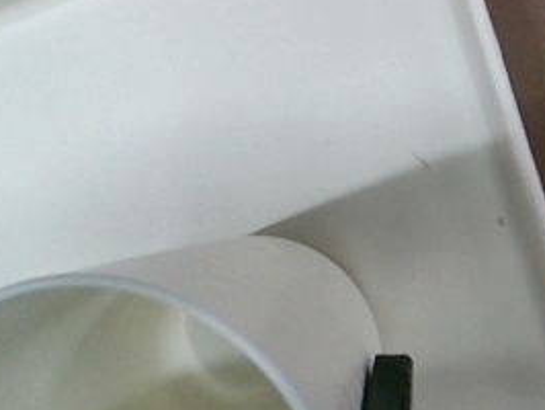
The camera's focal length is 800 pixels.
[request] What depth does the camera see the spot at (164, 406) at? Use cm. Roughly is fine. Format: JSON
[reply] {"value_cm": 20}
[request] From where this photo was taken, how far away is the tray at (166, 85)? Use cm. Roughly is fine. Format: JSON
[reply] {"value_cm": 21}
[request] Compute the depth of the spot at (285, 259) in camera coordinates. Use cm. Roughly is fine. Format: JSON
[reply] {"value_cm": 18}
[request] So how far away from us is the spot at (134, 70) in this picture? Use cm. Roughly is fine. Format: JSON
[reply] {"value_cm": 21}
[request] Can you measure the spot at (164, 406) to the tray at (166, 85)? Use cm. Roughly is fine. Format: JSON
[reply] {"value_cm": 8}
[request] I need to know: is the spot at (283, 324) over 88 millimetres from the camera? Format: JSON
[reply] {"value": true}
